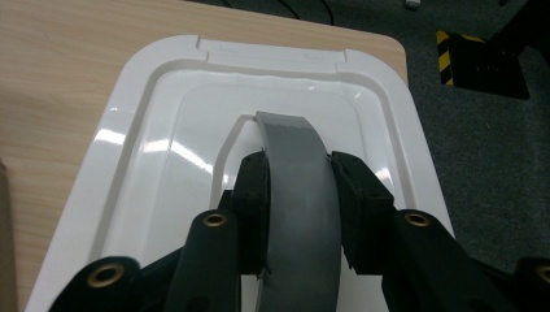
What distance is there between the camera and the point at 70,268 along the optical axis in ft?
0.293

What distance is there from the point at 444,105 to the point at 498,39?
355 millimetres

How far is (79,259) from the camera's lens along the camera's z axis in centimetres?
9.1

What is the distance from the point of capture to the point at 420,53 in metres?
1.264

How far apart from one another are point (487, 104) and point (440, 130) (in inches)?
11.01

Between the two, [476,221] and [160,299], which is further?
[476,221]

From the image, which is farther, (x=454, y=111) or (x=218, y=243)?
(x=454, y=111)

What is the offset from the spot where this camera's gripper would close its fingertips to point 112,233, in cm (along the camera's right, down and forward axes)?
(-7.4, 2.5, 0.0)

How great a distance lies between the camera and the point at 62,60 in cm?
28.7

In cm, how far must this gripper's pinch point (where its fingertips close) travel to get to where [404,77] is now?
25.7

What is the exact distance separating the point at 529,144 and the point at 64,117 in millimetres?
1428

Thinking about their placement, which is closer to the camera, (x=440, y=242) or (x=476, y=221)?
(x=440, y=242)

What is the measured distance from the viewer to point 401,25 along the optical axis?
1352 mm

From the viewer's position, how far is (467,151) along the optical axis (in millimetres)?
1037

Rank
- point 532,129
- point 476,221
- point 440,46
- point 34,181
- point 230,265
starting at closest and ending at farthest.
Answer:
point 230,265, point 34,181, point 476,221, point 532,129, point 440,46

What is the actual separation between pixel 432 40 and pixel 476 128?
0.486 meters

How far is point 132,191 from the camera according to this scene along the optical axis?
0.409 ft

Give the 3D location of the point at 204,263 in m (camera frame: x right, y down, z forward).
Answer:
(-0.014, 0.021, 0.055)

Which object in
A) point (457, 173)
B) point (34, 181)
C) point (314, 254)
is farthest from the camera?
point (457, 173)

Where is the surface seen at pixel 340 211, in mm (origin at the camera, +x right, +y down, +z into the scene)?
(20, 17, 86)

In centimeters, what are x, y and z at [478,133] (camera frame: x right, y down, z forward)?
(78.4, -8.6, 107.8)

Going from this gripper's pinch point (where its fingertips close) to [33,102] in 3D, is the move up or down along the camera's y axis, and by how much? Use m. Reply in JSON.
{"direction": "up", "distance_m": 0.056}

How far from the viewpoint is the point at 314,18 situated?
132.8cm

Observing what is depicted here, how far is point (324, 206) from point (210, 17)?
0.320 m

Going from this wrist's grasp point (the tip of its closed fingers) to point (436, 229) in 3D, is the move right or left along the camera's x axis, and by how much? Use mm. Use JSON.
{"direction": "right", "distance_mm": 29}

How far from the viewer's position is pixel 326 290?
0.077 m

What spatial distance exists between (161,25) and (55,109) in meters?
0.144
